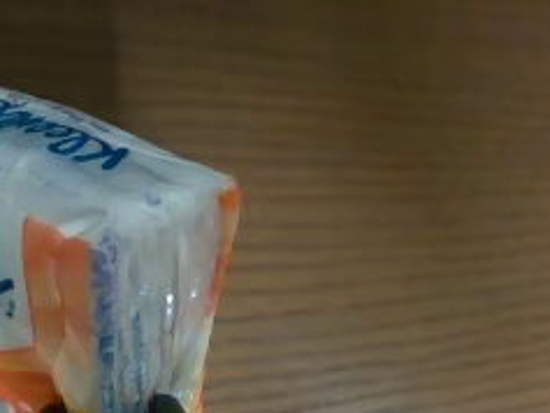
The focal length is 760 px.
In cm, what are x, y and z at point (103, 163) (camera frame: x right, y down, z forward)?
(-2.1, -0.5, 9.1)

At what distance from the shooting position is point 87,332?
79mm

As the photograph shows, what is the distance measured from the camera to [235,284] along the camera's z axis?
0.168 meters

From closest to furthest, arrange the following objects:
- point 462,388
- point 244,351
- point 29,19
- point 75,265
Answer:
point 75,265 < point 29,19 < point 244,351 < point 462,388

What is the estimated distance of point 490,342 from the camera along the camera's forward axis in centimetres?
23.0

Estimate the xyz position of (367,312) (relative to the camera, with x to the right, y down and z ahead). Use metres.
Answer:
(0.021, 0.026, 0.196)

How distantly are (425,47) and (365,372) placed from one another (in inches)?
3.19

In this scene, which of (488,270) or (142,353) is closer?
(142,353)

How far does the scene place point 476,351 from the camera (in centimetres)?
22.7

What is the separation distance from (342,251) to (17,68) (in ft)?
0.299

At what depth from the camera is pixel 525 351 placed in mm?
241

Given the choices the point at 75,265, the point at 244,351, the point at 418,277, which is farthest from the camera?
the point at 418,277

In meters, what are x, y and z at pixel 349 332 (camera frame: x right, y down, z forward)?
(0.017, 0.031, 0.194)

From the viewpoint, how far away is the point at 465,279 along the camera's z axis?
0.706 feet

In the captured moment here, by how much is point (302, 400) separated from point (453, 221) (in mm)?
60

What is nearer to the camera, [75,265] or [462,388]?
[75,265]

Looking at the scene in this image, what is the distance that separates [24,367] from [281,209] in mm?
91

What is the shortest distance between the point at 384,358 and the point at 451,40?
0.080m

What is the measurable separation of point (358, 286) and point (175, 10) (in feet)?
0.276

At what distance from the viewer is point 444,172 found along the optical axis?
0.199 m

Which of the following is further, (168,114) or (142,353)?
(168,114)

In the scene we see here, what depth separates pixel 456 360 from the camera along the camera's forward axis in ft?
0.731

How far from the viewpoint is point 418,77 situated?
0.185 meters
